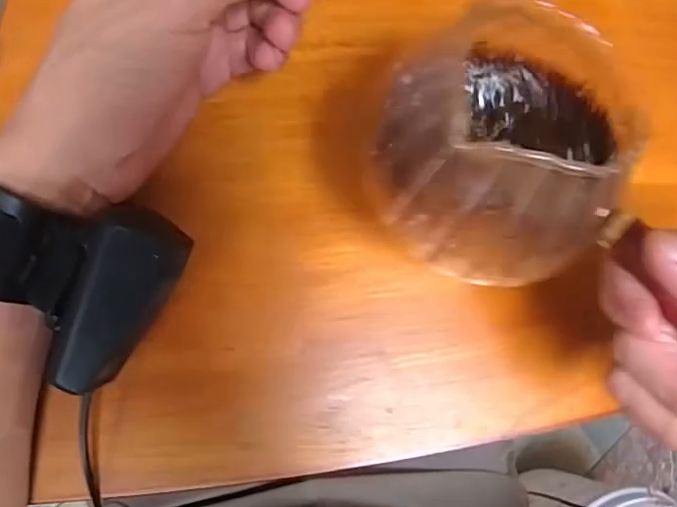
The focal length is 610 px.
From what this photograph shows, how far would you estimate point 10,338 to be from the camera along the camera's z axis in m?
0.193

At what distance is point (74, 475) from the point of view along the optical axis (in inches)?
8.99

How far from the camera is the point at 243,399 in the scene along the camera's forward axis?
25.0 centimetres

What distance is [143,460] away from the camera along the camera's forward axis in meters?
0.238

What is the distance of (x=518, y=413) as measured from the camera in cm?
26.8

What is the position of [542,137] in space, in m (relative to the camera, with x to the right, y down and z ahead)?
(0.085, -0.050, 0.242)

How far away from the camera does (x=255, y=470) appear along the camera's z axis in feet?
0.805

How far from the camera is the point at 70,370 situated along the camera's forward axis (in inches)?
7.89

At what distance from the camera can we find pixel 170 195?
0.255 m

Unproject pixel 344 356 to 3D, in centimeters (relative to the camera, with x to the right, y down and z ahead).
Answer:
(0.2, 4.5, 26.1)

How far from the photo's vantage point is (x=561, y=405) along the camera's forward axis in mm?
273
